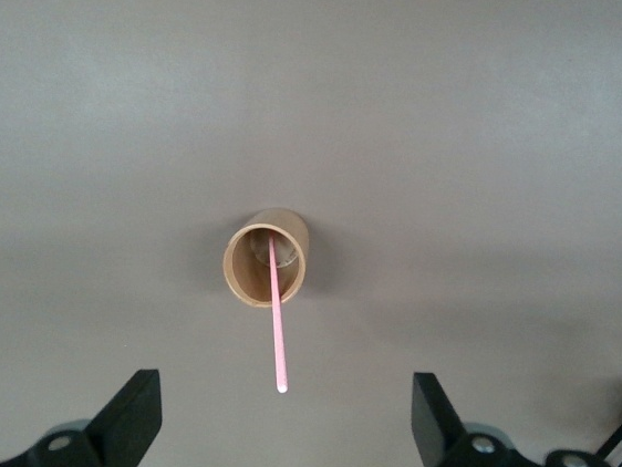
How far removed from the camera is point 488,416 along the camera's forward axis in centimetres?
56.9

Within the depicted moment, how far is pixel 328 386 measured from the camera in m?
0.57

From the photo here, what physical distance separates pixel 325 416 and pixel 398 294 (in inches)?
7.67

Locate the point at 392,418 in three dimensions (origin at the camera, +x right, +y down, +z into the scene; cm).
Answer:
(10.9, 24.8, 57.4)

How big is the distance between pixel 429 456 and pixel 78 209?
0.53 m

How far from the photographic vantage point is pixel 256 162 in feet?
1.68

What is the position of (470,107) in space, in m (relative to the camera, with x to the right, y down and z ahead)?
(0.186, -0.146, 0.490)

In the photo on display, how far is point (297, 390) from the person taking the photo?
22.43 inches

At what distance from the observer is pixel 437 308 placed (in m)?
0.54

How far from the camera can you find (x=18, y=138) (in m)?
0.52

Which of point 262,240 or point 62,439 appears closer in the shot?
point 62,439

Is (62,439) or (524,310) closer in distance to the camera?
(62,439)

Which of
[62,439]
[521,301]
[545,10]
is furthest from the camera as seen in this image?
[521,301]

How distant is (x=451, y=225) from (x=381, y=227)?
8.5cm

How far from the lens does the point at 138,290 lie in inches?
21.61

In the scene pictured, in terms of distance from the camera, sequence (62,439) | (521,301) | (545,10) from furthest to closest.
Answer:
(521,301) → (545,10) → (62,439)

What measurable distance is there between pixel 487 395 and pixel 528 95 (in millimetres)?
383

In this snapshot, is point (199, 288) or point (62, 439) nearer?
point (62, 439)

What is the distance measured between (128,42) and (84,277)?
0.958ft

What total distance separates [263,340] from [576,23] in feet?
1.73

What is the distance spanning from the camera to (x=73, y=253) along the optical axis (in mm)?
542

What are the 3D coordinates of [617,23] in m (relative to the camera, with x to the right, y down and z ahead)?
(0.344, -0.236, 0.466)

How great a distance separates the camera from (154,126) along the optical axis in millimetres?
507
